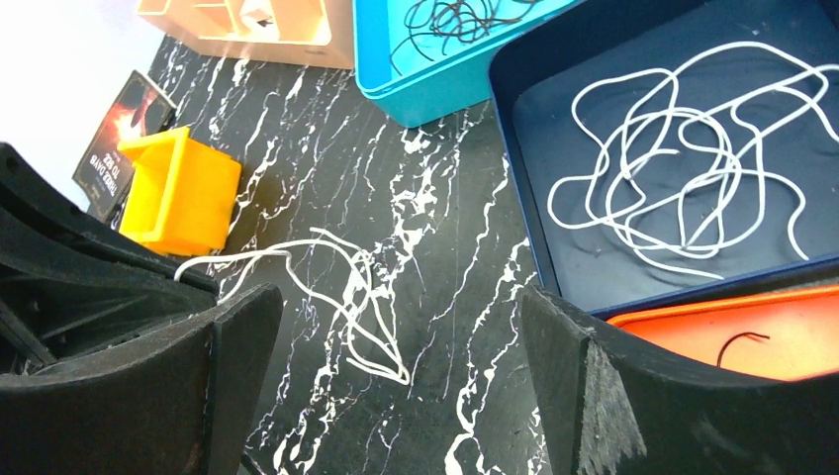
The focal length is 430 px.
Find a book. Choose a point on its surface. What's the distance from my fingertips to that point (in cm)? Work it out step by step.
Where the fingertips would meet: at (397, 293), depth: about 14.9 cm
Book: at (140, 113), depth: about 64.2 cm
Ahead = object depth - fingertip depth = 64.2 - 14.9 = 49.3 cm
Right of the fingertips: about -41.4 cm
Down from the fingertips: about -21.2 cm
Distance = sqrt(ahead^2 + right^2 + down^2) = sqrt(49.3^2 + (-41.4)^2 + (-21.2)^2) = 67.8 cm
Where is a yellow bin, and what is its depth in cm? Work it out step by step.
Location: (182, 197)
Edges: (178, 128), (181, 254)
Size in pixels = sqrt((181 - 178)^2 + (254 - 128)^2) = 126 px
Real size: about 13.0 cm
Depth = focal length * real size / size in pixels = 430 * 13.0 / 126 = 44.4 cm
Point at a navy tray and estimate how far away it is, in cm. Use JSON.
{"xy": [609, 39], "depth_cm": 28.9}
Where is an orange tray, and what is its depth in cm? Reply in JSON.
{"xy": [767, 333], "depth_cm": 21.9}
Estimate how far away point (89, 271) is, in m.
0.198
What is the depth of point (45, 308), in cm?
20.4
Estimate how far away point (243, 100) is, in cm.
52.7
